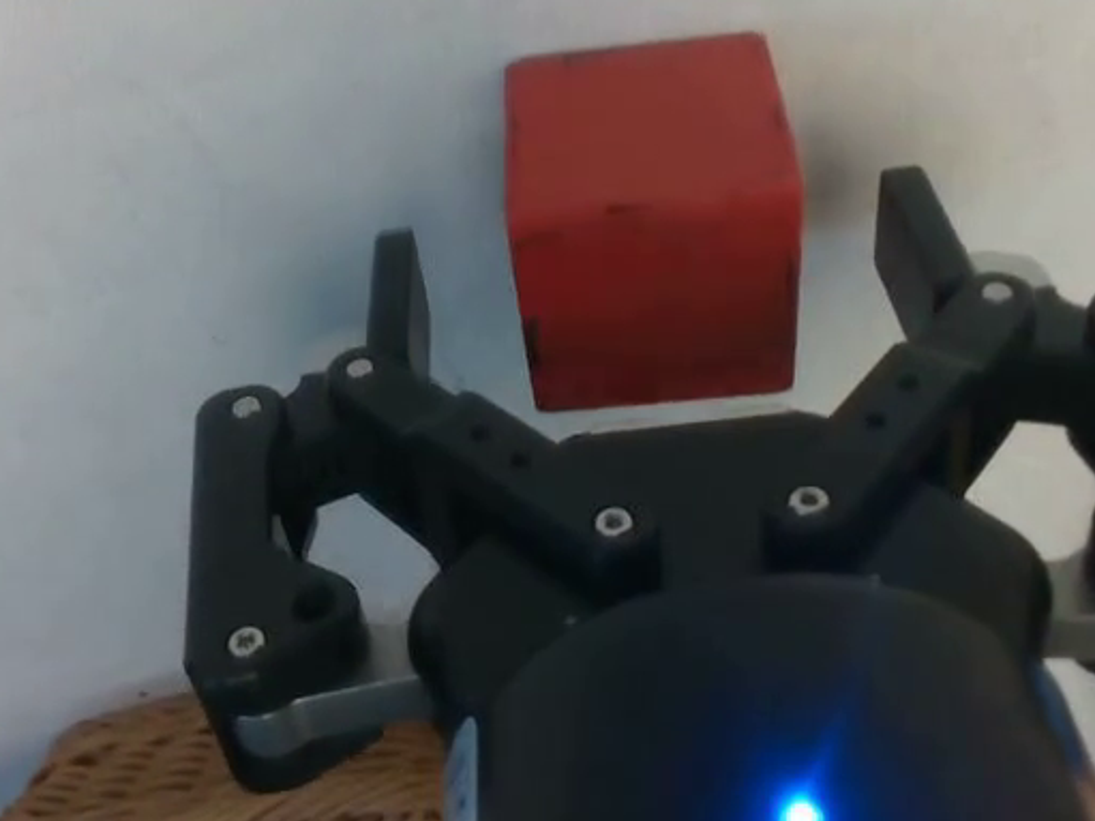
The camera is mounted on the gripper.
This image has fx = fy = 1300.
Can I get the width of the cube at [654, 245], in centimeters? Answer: 4.6 cm wide.
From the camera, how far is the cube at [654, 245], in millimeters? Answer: Somewhere near 208 mm.
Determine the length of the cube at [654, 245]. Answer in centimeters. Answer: That's around 6.7 cm.
